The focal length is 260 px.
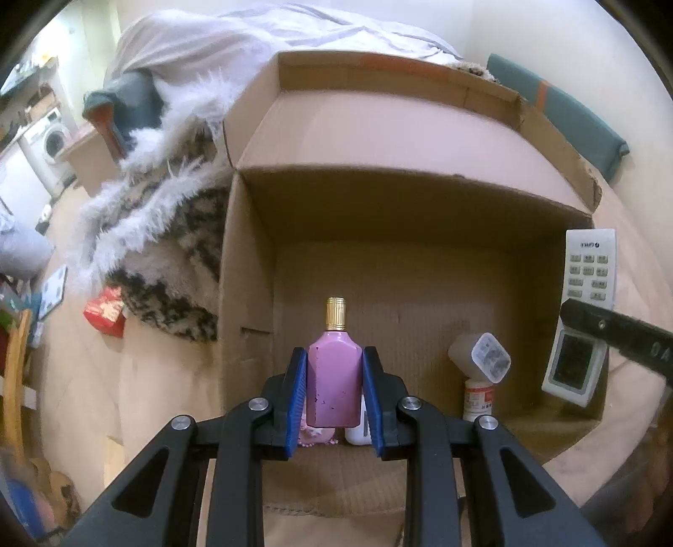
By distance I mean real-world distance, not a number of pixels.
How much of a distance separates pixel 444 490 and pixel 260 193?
6.18 inches

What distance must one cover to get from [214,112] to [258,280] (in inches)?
5.52

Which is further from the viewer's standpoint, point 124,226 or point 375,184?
point 124,226

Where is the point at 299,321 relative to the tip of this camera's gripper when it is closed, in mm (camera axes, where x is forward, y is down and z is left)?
(79, -6, 28)

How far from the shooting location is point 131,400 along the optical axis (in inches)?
7.32

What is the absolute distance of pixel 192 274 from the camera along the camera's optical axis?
18.9cm

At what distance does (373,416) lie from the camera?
0.078 m

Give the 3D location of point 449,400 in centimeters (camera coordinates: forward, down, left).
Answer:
(19.7, 10.1, -10.2)

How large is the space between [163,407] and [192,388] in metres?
0.039

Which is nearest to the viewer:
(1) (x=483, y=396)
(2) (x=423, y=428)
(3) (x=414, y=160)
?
(2) (x=423, y=428)

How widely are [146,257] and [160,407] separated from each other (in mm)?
139

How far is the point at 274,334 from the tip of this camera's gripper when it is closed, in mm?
90

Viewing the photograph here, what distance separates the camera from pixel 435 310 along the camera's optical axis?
0.707ft

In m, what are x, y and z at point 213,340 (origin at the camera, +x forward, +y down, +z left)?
(0.222, 0.051, 0.114)

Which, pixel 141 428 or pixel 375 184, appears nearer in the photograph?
pixel 375 184

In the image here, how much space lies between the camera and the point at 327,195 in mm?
148

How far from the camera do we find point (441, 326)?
0.698 feet

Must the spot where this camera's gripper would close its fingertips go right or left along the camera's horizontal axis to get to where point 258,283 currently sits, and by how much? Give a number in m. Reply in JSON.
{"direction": "left", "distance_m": 0.050}

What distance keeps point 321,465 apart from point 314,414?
82 millimetres

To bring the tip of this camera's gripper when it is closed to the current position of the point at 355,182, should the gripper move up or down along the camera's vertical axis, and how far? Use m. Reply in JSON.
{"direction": "up", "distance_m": 0.092}

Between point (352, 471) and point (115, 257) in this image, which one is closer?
point (352, 471)

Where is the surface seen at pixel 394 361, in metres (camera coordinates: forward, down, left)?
(0.205, 0.062, -0.050)

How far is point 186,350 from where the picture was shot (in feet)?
0.705

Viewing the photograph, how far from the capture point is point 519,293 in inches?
8.75

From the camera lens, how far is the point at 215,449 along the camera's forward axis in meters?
0.062

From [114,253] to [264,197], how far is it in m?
0.164

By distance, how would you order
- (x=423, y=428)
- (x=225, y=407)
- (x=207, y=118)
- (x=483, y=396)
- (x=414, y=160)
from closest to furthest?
(x=423, y=428) → (x=225, y=407) → (x=414, y=160) → (x=207, y=118) → (x=483, y=396)
